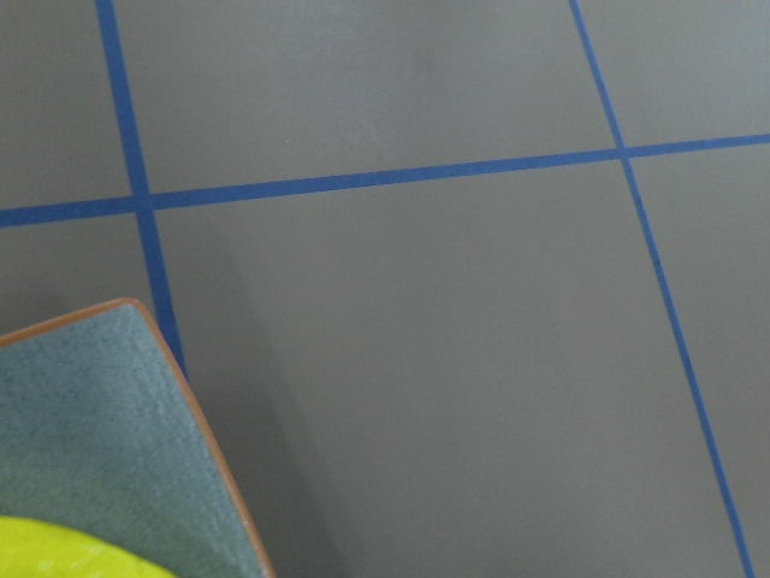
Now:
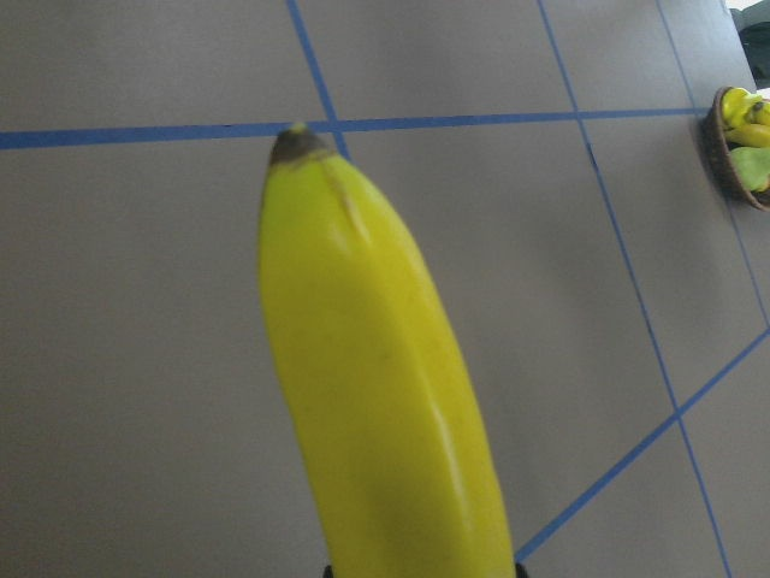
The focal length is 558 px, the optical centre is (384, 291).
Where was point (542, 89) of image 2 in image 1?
[734, 98]
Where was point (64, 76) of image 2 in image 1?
[333, 133]
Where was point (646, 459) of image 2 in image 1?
out of view
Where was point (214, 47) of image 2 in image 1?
[442, 94]
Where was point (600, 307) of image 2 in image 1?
out of view
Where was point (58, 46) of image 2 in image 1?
[327, 108]
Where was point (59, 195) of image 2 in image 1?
[336, 235]
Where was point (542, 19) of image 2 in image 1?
[730, 26]
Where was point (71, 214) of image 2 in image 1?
[345, 250]
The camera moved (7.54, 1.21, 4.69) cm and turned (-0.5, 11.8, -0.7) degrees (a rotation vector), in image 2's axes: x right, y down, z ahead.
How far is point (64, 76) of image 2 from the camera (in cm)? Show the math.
In image 1: (333, 133)
Lens distortion: small
With the camera's turn undone = (333, 133) rotated by (0.5, -11.8, 0.7) degrees = (215, 120)
Parallax in x = 215 - 64 = 151 px
Pixels from centre = 215 - 384 = -169 px
Depth = (focal length × move right - pixels from centre × move ahead) / parallax = (558 × 7.54 - (-169) × 4.69) / 151 = (4207.32 - (-792.61)) / 151 = 4999.93 / 151 = 33.1 cm
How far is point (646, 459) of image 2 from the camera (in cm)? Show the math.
In image 1: out of view, so can't triangulate
Estimated depth ≈ 58.7 cm
